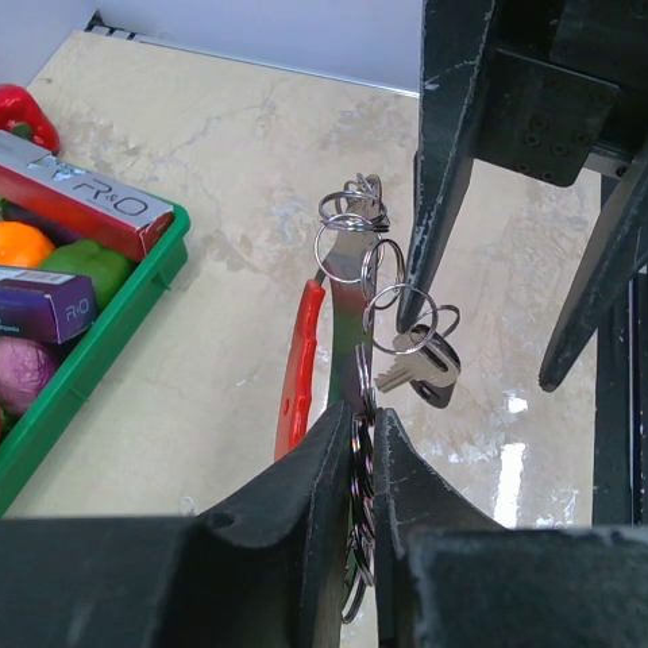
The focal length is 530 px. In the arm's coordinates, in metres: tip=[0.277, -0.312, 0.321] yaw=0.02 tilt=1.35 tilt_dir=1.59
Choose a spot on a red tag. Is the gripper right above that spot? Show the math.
Red tag: at (299, 362)
Going straight down, the gripper lands at: (365, 547)
Error right in the picture ~ -0.026 m
Error up in the picture ~ 0.040 m
Picture right, in the arm's axes = (cos(yaw), sin(yaw)) = (cos(0.02), sin(0.02)) = (1.000, 0.020)
Picture up, in the arm's axes = (-sin(yaw), cos(yaw)) = (-0.020, 1.000)
Move = error right * picture right + error up * picture up = -0.026 * (1.000, 0.020) + 0.040 * (-0.020, 1.000) = (-0.027, 0.039) m
Goal = tip + move = (0.277, -0.312) + (-0.027, 0.039) = (0.250, -0.273) m
Length of the move = sqrt((-0.027)**2 + 0.039**2) = 0.047 m
Lined up (within 0.02 m)? 0.047 >= 0.02, so no
